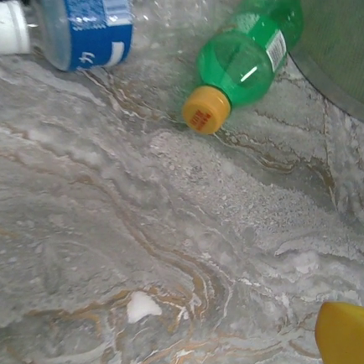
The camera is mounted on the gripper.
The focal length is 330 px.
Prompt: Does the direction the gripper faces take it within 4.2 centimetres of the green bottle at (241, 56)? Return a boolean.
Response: false

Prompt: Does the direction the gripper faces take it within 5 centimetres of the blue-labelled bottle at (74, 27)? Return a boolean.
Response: false

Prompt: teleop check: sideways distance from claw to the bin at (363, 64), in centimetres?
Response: right by 18.6

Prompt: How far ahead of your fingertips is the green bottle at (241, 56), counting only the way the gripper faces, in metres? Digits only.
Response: 0.185

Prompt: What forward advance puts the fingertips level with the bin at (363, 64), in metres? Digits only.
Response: 0.239

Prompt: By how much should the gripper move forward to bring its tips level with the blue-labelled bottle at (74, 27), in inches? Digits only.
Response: 6.3

